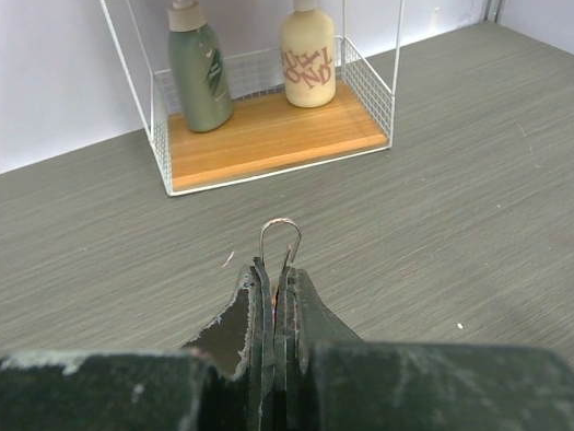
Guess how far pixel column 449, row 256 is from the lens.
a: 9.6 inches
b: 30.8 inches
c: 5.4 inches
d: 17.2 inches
d
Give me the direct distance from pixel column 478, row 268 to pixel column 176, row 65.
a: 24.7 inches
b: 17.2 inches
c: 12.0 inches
b
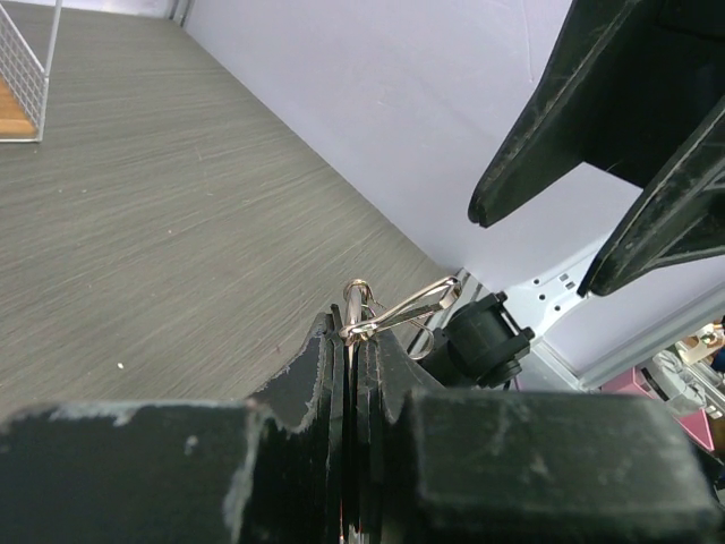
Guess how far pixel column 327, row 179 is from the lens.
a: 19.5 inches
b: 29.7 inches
b
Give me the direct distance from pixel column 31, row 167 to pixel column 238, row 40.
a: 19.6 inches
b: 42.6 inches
a
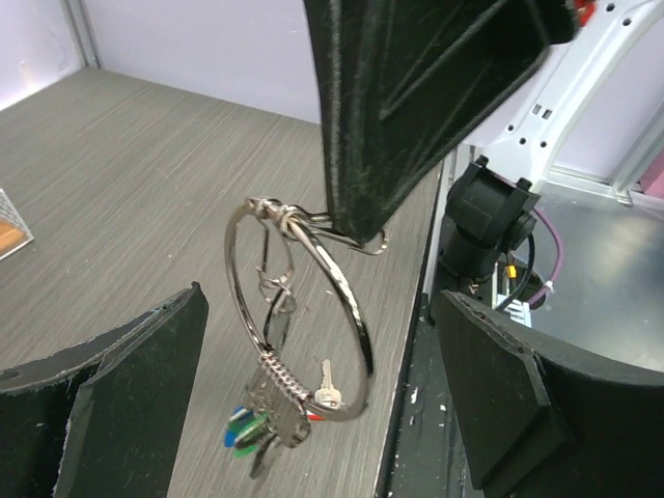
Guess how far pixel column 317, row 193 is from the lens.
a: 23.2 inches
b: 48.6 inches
a
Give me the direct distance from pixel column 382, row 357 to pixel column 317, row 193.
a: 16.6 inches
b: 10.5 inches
b
